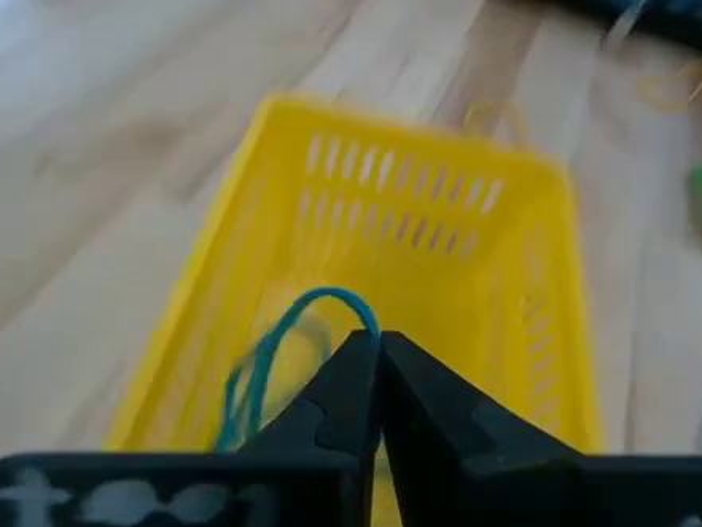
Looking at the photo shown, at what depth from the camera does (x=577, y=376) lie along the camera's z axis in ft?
0.49

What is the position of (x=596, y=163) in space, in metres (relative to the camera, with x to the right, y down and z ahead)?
(0.138, -0.056, 0.294)

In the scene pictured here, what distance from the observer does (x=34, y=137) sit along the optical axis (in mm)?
233

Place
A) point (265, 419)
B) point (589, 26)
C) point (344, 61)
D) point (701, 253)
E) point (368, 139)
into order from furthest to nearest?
1. point (589, 26)
2. point (344, 61)
3. point (701, 253)
4. point (368, 139)
5. point (265, 419)

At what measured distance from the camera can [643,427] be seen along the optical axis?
0.20 m

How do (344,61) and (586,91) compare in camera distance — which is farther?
(586,91)

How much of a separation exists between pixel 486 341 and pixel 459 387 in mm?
128

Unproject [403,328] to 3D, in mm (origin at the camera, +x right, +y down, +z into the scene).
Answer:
(20, 26, 204)

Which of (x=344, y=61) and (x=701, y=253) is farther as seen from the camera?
(x=344, y=61)

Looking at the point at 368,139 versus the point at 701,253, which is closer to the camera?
the point at 368,139

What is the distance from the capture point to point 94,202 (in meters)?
0.22

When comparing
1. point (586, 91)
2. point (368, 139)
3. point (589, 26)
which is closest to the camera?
point (368, 139)

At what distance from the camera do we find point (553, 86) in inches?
13.15

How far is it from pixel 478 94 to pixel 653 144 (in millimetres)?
109

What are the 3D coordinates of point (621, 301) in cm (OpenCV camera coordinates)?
(12.2, 1.7, 23.5)

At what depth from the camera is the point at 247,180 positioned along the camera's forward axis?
0.544 feet

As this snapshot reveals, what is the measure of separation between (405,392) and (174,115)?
0.22m

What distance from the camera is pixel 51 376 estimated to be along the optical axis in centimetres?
17.1

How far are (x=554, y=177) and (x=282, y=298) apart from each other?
4.47 inches

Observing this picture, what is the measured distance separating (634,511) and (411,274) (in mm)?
182

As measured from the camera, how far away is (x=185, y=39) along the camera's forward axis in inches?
11.73

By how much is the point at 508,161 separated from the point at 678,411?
120 mm

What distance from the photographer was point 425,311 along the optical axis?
0.693 feet
